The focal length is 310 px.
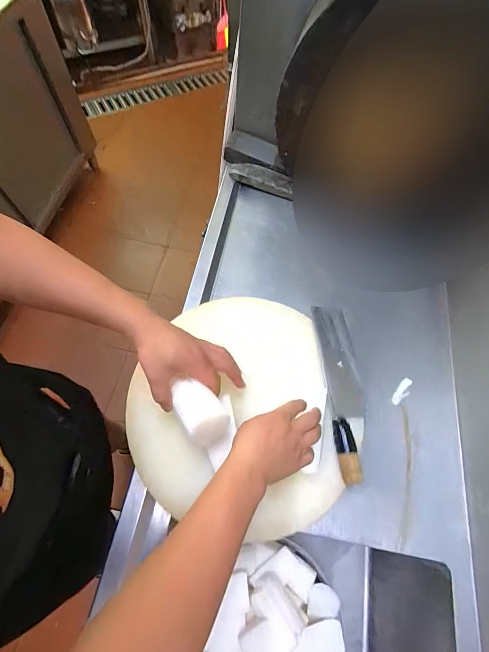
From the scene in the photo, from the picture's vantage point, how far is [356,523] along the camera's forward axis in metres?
0.517

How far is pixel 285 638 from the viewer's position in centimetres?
52.0

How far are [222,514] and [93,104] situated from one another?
8.909 ft

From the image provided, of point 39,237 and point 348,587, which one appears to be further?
point 348,587

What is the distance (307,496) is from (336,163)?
675 millimetres

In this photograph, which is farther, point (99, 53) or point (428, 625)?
point (99, 53)

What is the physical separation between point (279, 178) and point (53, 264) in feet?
1.941

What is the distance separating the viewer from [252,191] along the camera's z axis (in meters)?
0.797

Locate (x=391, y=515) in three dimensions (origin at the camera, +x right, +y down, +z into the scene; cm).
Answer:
(24.9, 32.1, 52.5)

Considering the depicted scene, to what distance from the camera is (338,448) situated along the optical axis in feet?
1.597

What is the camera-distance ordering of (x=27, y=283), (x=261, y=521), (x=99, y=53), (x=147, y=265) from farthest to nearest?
1. (x=99, y=53)
2. (x=147, y=265)
3. (x=261, y=521)
4. (x=27, y=283)

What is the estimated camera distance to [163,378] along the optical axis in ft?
1.328

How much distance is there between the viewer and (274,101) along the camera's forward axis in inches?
27.92

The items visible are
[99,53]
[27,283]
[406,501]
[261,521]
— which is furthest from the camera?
[99,53]

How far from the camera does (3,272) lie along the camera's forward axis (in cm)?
36.1

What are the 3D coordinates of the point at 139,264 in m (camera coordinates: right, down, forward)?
(-0.585, -0.346, 1.736)

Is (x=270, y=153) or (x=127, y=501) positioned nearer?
(x=127, y=501)

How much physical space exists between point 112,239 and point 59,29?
147.9 cm

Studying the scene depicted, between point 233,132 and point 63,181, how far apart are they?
1.349 meters

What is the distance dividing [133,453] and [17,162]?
1.845 meters

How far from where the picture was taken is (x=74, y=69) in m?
2.127

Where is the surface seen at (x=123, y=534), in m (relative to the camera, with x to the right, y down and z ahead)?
(-0.181, 0.312, 0.465)

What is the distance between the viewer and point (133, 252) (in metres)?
1.738
